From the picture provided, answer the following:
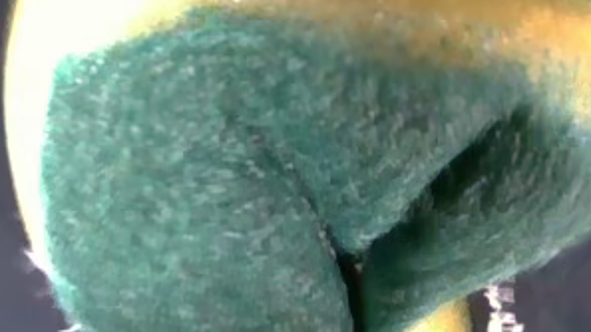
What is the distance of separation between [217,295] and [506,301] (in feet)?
0.222

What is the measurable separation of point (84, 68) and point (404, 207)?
0.128 feet

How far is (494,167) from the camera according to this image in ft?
0.244

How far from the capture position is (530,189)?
0.076 metres

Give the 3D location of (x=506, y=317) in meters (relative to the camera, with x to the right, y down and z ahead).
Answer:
(0.041, 0.029, 0.127)

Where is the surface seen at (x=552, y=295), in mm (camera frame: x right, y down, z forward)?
(50, 25, 125)

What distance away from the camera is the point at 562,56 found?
0.228 feet

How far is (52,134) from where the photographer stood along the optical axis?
0.070 meters

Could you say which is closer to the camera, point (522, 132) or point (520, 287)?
point (522, 132)

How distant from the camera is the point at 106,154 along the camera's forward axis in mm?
70

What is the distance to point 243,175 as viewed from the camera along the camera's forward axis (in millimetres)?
72

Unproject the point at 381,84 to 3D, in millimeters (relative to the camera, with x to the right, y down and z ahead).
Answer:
(9, -9, 68)

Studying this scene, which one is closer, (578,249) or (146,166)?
(146,166)

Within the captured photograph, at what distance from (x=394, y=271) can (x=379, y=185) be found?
1.3cm

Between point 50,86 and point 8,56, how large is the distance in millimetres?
15

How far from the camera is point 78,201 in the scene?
7.4 cm

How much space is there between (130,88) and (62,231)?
0.021 m

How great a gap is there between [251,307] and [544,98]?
0.139 feet

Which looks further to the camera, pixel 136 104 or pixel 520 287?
pixel 520 287

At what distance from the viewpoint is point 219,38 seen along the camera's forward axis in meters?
0.064

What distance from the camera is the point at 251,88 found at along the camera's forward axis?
67mm
